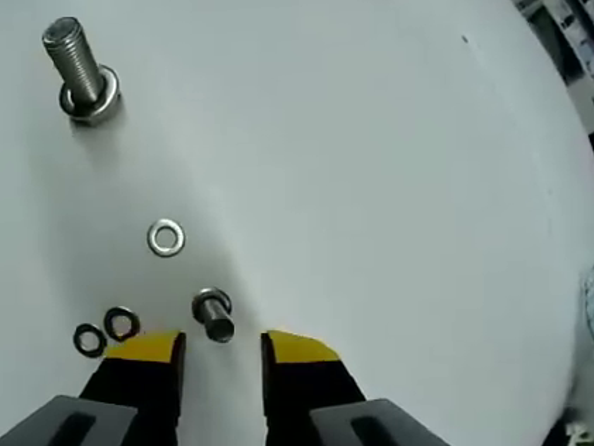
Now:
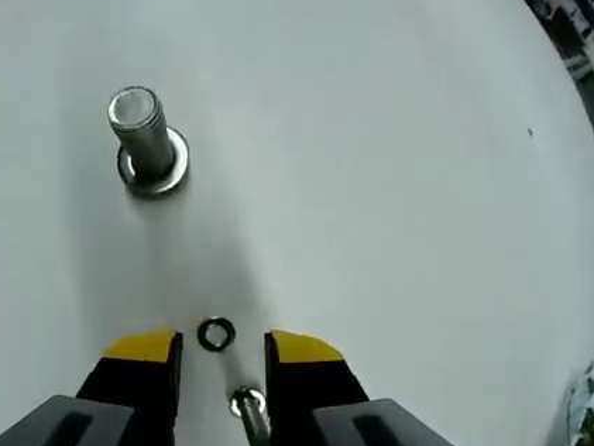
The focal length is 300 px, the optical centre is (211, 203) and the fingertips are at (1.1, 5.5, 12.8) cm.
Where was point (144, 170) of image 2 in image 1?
[81, 99]
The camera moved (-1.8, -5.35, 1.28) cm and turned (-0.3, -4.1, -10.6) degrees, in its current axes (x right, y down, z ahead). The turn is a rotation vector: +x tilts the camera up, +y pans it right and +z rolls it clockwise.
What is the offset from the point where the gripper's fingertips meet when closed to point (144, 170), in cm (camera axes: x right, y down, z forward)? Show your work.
Match in image 1: (81, 99)
Lens distortion: too large to triangulate
Depth by eye ≈ 13.5 cm
Right of the camera = (x - centre x) × depth / focal length = (144 - 211) × 13.5 / 300 = -3.0 cm
Down from the camera = (y - centre y) × depth / focal length = (170 - 203) × 13.5 / 300 = -1.5 cm
Offset = (right, down, depth) - fingertips = (-3.0, -1.5, 13.5) - (1.1, 5.5, 12.8) = (-4.1, -7.0, 0.7) cm
If I closed now, would that point be between the fingertips? no
